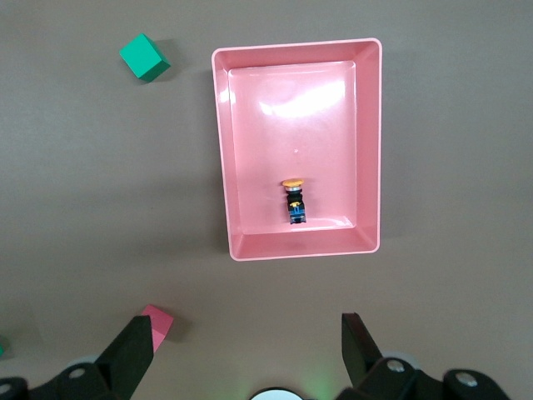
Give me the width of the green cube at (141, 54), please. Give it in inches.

2.1 inches

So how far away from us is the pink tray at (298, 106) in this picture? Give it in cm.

55.8 centimetres

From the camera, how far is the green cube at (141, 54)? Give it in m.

0.495 metres

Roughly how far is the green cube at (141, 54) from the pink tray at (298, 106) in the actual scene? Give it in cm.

26.3 centimetres

